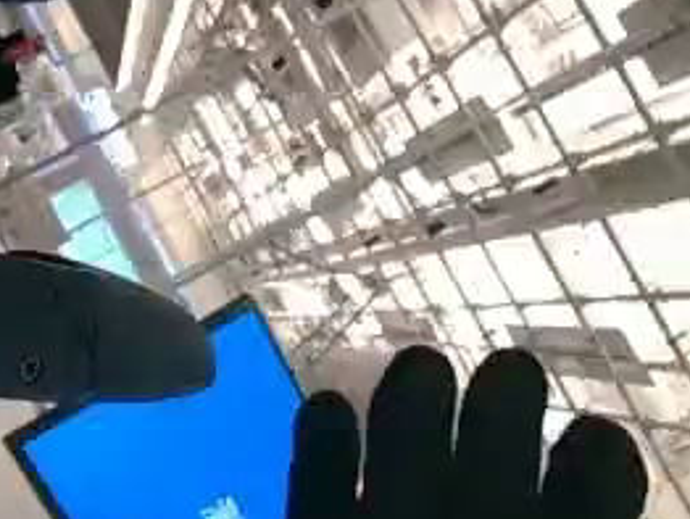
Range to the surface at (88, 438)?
About 1.157 meters
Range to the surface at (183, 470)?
About 1.193 meters
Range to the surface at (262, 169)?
About 5.984 meters
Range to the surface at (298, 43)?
About 5.974 meters
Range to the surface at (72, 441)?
About 1.152 meters
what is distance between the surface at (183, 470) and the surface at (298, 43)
About 5.010 meters
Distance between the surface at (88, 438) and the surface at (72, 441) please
About 0.018 meters
